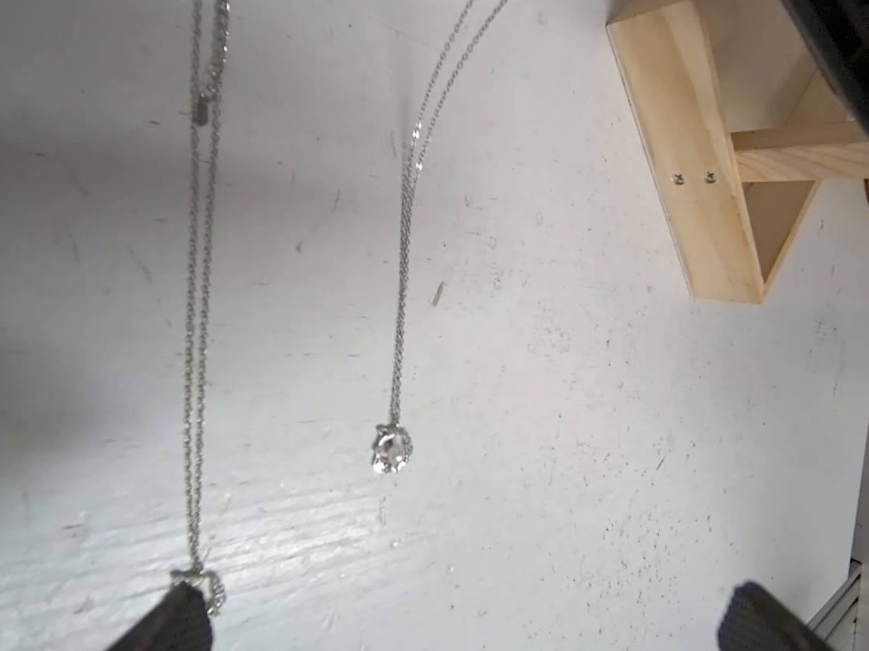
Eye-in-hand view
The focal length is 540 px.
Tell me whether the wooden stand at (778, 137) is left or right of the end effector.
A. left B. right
B.
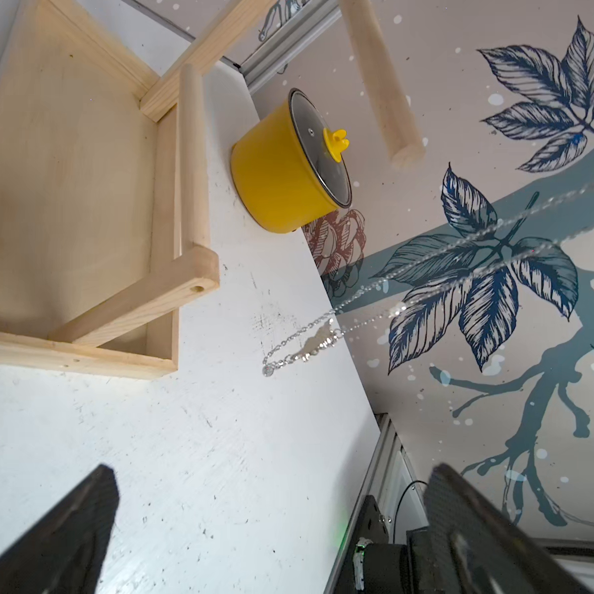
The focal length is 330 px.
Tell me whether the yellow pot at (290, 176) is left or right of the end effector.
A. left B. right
B.
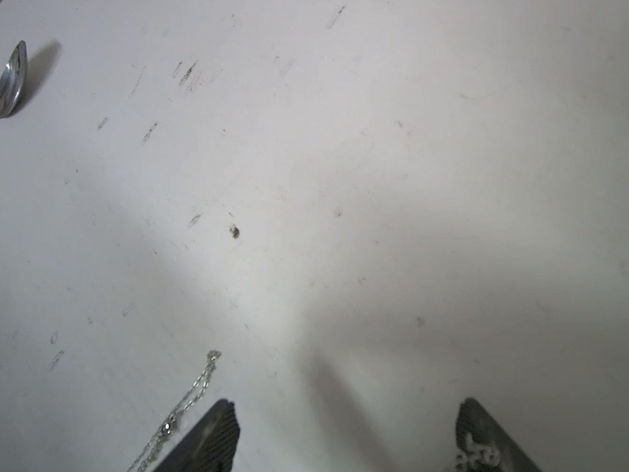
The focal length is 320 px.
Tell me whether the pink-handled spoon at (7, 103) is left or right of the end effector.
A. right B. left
B.
